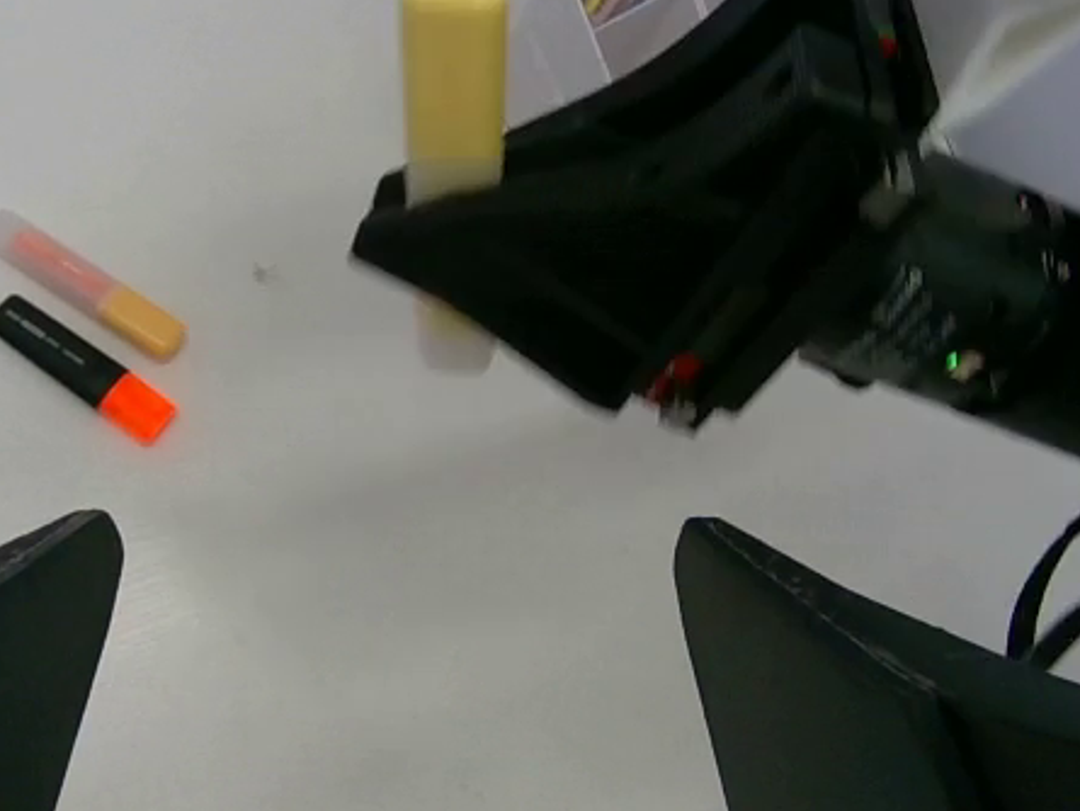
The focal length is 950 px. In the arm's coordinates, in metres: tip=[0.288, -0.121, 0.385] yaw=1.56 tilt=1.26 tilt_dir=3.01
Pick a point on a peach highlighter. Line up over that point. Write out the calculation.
Peach highlighter: at (83, 285)
Where the gripper would land: (164, 695)
Error right in the picture ≈ -0.065 m
Error up in the picture ≈ 0.208 m
Picture right, in the arm's axes = (cos(yaw), sin(yaw)) = (cos(1.56), sin(1.56)) = (0.011, 1.000)
Picture up, in the arm's axes = (-sin(yaw), cos(yaw)) = (-1.000, 0.011)
Move = error right × picture right + error up × picture up = -0.065 × (0.011, 1.000) + 0.208 × (-1.000, 0.011) = (-0.209, -0.063) m
Target = tip + move = (0.288, -0.121) + (-0.209, -0.063) = (0.079, -0.184) m
Length of the move = √((-0.209)² + (-0.063)²) = 0.218 m
Lined up before moving (within 0.02 m)? 0.218 ≥ 0.02, so no
